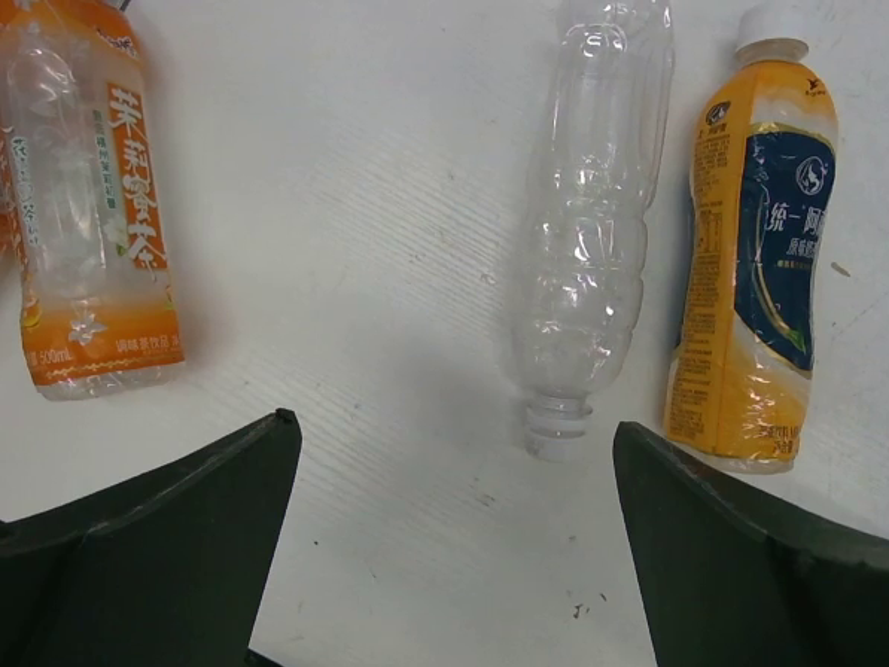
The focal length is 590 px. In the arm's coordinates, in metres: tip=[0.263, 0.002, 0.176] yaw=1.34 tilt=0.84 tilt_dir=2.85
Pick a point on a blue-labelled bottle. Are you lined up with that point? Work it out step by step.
Blue-labelled bottle: at (760, 268)
Spot straight below the gripper: (447, 383)
Gap right in the picture ≈ 0.139 m
Gap up in the picture ≈ 0.056 m
Picture right, in the arm's axes = (cos(yaw), sin(yaw)) = (cos(1.34), sin(1.34)) = (0.229, 0.973)
Picture up, in the arm's axes = (-sin(yaw), cos(yaw)) = (-0.973, 0.229)
Move = gap right * picture right + gap up * picture up = 0.139 * (0.229, 0.973) + 0.056 * (-0.973, 0.229) = (-0.023, 0.148) m
Target = tip + move = (0.263, 0.002) + (-0.023, 0.148) = (0.240, 0.150) m
Length of the move = sqrt((-0.023)^2 + 0.148^2) = 0.150 m
Lined up (within 0.02 m)? 0.150 >= 0.02, so no
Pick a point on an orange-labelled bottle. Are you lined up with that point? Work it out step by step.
Orange-labelled bottle: at (90, 209)
Spot straight below the gripper: (447, 383)
Gap right in the picture ≈ -0.151 m
Gap up in the picture ≈ 0.076 m
Picture right, in the arm's axes = (cos(yaw), sin(yaw)) = (cos(1.34), sin(1.34)) = (0.229, 0.973)
Picture up, in the arm's axes = (-sin(yaw), cos(yaw)) = (-0.973, 0.229)
Move = gap right * picture right + gap up * picture up = -0.151 * (0.229, 0.973) + 0.076 * (-0.973, 0.229) = (-0.109, -0.130) m
Target = tip + move = (0.263, 0.002) + (-0.109, -0.130) = (0.154, -0.128) m
Length of the move = sqrt((-0.109)^2 + (-0.130)^2) = 0.170 m
Lined up (within 0.02 m)? 0.170 >= 0.02, so no
